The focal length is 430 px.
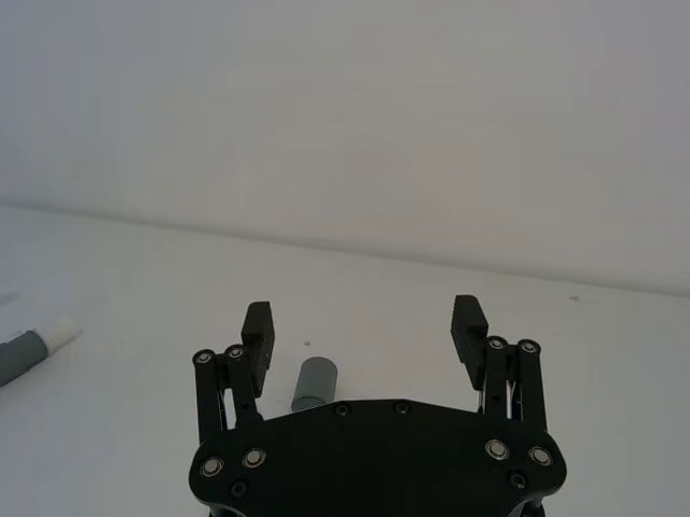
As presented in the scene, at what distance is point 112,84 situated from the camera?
0.435 metres

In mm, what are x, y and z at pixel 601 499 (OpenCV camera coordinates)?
(146, 139, 240)

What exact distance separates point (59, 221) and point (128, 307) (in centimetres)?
21.7

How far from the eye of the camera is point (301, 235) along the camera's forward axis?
0.476 meters

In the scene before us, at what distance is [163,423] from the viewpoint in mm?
282

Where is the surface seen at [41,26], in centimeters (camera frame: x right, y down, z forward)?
(-30.5, -23.2, 42.0)

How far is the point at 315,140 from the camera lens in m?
0.413

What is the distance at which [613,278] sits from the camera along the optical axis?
402 millimetres

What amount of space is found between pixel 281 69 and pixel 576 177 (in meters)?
0.279

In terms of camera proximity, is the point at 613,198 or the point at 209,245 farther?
the point at 209,245

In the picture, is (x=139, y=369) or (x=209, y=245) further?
(x=209, y=245)

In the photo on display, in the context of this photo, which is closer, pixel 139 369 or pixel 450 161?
pixel 139 369

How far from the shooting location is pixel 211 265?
1.438 ft

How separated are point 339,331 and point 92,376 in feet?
0.621

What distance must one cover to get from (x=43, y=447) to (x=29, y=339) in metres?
0.088

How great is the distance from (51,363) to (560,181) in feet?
1.453

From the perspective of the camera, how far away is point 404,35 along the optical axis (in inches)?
13.62

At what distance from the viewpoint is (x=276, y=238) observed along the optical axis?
1.598 feet

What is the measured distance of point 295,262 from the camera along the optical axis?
446 mm

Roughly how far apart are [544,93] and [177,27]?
332 millimetres

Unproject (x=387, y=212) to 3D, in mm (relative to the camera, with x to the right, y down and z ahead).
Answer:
(41, -47, 435)
